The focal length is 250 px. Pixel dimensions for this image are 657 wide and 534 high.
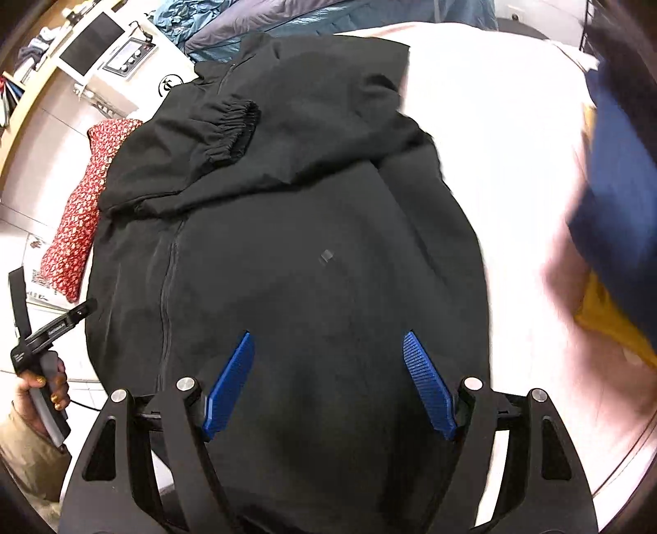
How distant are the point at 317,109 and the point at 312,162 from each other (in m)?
0.067

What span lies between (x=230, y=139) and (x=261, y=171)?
0.238 feet

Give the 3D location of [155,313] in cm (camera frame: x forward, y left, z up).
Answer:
(25.6, 21.2, -5.8)

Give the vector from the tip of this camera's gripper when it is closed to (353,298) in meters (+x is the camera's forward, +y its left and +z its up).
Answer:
(0.045, -0.018, 0.015)

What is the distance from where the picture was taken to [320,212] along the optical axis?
20.4cm

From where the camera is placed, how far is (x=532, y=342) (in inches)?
5.15

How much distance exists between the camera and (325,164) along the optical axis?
20.6 cm

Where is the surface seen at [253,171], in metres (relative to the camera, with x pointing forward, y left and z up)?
(0.235, 0.074, 0.097)

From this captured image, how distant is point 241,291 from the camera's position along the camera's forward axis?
20.7cm

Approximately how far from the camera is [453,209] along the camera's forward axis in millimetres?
168

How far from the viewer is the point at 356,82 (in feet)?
0.648

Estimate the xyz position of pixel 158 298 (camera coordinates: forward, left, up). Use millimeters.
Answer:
(261, 210, -38)

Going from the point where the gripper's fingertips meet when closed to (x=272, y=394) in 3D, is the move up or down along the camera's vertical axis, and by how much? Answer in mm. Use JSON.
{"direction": "down", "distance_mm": 59}

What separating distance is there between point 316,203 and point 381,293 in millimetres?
94

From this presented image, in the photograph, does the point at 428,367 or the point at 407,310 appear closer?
the point at 428,367

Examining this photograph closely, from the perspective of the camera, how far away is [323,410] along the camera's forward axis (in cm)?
15.6

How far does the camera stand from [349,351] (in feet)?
0.537

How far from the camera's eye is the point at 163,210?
27.0 cm

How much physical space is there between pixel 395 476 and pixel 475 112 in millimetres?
338

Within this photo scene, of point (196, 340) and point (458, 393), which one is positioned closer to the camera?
point (458, 393)

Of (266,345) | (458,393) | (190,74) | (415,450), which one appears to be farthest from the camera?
(190,74)

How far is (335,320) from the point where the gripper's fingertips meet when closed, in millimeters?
45

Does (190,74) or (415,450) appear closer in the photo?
(415,450)

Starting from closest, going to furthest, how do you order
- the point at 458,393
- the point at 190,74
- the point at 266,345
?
1. the point at 458,393
2. the point at 266,345
3. the point at 190,74

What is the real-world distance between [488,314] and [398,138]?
6.22 inches

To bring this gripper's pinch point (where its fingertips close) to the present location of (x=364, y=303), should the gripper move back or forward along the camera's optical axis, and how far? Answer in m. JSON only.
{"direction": "forward", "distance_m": 0.041}

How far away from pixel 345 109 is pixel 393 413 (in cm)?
25.4
